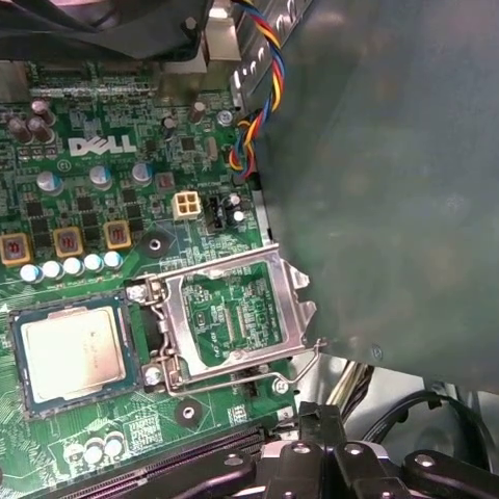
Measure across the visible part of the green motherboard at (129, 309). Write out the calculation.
True span ≈ 16.8 cm
Endpoints: (129, 76), (129, 464)
Span in the image = 464 − 76 = 388 px
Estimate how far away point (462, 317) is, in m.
0.104
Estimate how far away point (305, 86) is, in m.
0.156
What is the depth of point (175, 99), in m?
0.189
